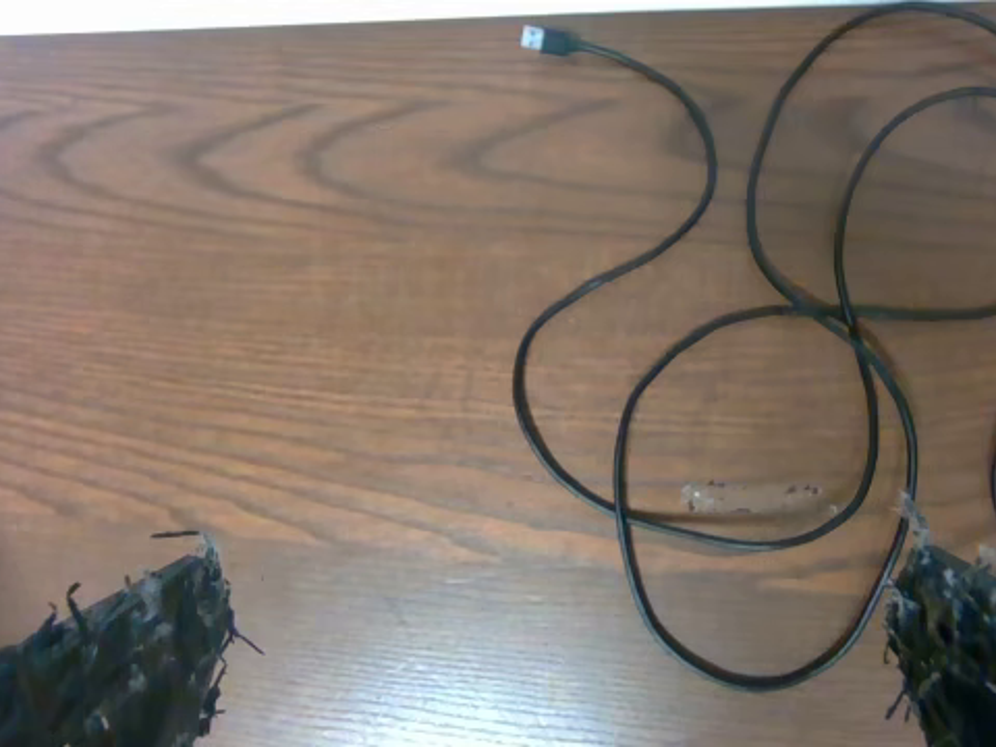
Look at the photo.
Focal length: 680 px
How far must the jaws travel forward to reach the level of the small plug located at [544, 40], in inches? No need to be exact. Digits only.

16

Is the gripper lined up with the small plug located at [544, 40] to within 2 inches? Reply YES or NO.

NO

